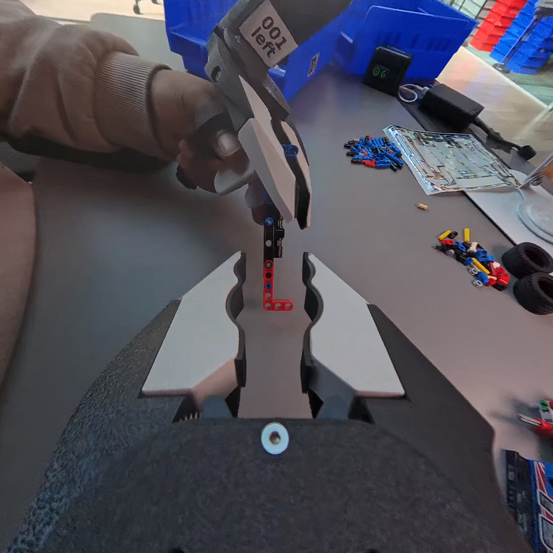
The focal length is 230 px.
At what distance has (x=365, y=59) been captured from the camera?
0.484 m

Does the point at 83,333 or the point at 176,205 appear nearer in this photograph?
the point at 83,333

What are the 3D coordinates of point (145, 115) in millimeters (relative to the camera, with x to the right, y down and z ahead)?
(-125, -154, 222)

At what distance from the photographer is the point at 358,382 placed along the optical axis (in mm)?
65

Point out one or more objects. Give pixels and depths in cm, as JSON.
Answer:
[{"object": "red L-shaped beam", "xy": [276, 305], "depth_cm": 18.2}, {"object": "printed sheet", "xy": [448, 161], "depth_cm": 38.2}]

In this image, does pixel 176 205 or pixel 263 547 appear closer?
pixel 263 547

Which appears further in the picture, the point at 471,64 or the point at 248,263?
the point at 471,64

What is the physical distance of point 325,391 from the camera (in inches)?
2.81

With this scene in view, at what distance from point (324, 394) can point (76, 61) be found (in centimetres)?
32.8

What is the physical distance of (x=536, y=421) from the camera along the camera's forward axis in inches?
7.00

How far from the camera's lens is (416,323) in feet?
0.740

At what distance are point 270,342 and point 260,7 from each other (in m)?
0.248

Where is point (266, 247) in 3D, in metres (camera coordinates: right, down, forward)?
(-0.007, -0.021, 0.165)

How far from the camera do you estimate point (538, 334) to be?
24.1cm

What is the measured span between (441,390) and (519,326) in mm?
277

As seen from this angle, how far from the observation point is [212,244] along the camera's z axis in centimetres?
23.4

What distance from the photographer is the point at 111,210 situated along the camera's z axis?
23.5 cm

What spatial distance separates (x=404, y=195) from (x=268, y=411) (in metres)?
0.320
